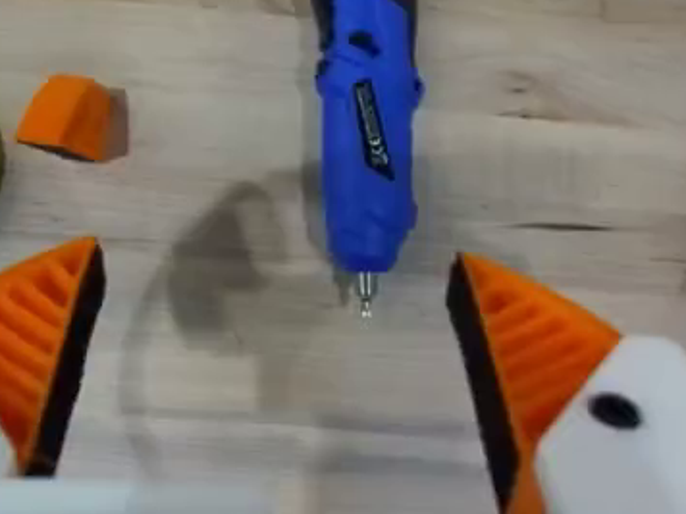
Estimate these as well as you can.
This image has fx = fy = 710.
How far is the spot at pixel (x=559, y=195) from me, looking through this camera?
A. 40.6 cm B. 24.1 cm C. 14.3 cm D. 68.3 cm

A.

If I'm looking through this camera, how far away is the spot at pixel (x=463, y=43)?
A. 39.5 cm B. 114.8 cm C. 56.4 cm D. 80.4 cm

A.

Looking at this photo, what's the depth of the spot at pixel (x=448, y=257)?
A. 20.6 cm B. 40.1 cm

B.

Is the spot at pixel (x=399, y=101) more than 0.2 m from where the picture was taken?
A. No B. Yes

B.

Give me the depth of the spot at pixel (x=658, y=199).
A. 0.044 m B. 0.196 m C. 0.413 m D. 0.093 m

C.

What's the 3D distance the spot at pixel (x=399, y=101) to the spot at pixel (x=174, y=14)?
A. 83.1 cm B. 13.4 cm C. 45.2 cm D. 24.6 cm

B.

